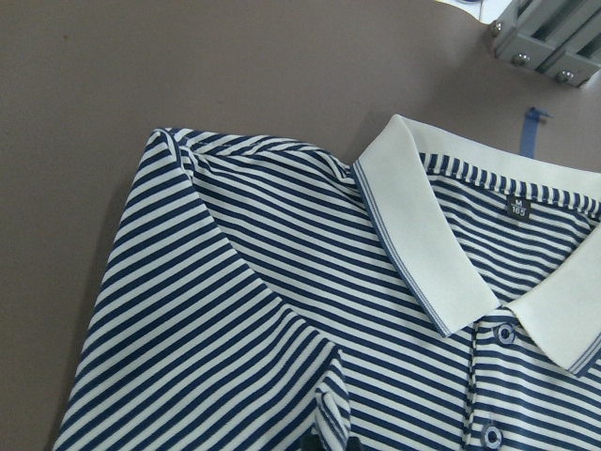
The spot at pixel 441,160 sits 0.248 m from the camera.
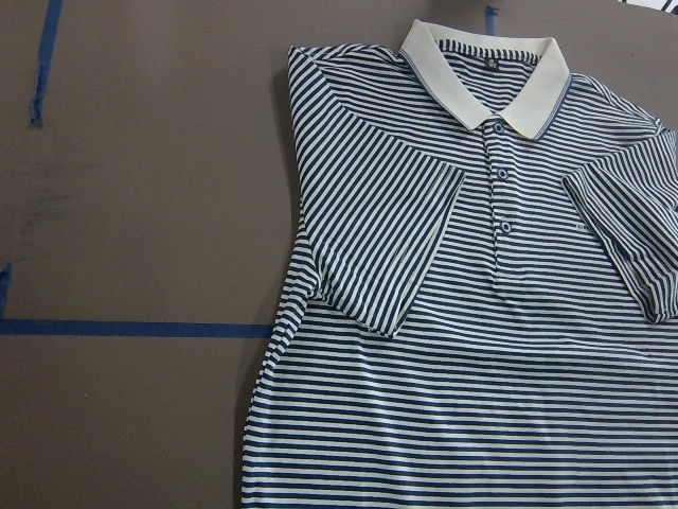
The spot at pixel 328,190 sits 0.403 m from the camera.
